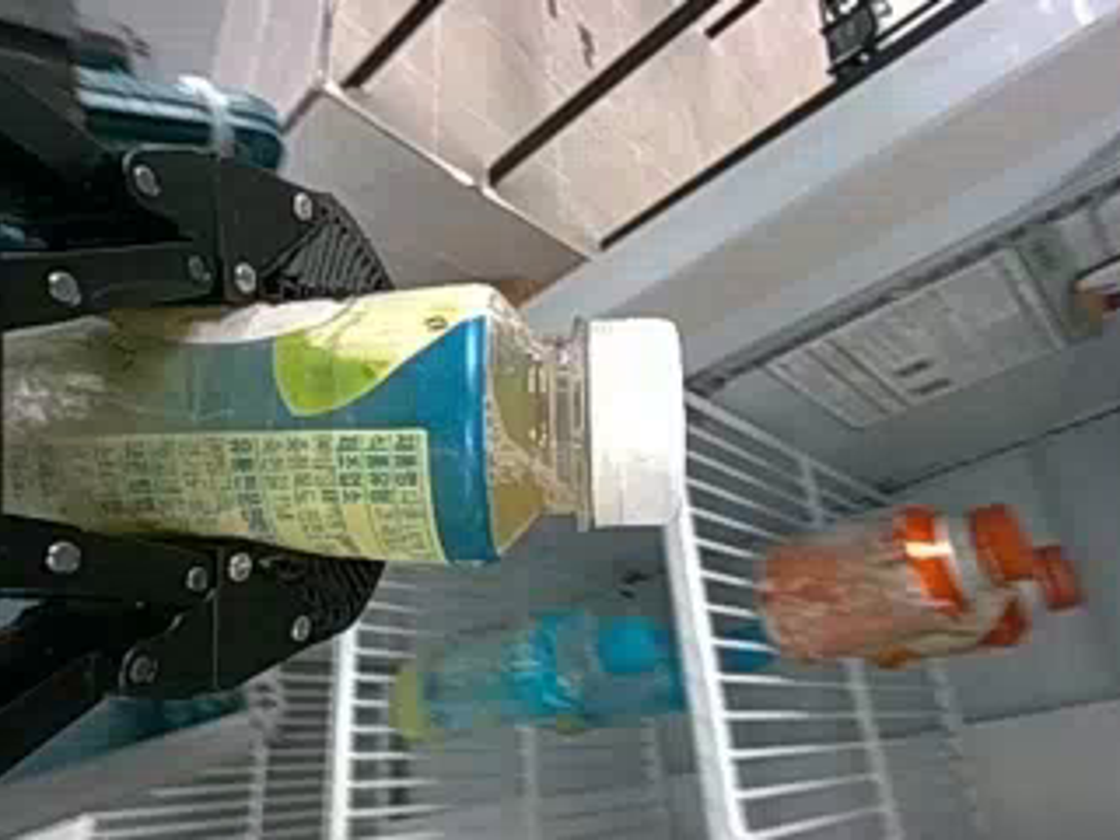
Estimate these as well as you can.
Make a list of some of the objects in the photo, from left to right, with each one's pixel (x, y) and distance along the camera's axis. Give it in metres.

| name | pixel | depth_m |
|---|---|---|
| blue bottle | [572, 670] | 0.450 |
| orange bottle | [887, 582] | 0.360 |

